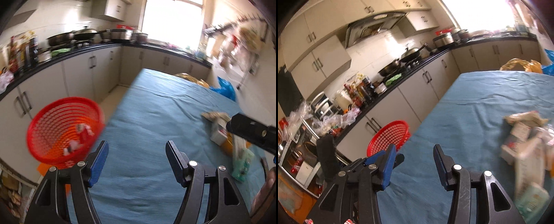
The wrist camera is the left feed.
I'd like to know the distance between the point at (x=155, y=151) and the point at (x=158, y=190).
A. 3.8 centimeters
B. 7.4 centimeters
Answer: B.
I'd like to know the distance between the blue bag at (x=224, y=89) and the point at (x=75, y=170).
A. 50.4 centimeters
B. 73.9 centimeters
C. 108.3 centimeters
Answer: C.
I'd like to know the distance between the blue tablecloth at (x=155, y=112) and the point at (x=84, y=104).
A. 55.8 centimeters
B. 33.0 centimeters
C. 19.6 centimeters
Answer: C.
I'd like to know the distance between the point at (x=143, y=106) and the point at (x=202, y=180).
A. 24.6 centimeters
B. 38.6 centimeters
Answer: A.
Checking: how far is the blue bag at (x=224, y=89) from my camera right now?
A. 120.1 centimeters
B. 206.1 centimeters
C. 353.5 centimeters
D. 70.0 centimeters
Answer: D.
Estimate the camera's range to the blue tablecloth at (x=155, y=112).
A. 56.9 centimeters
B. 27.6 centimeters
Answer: B.
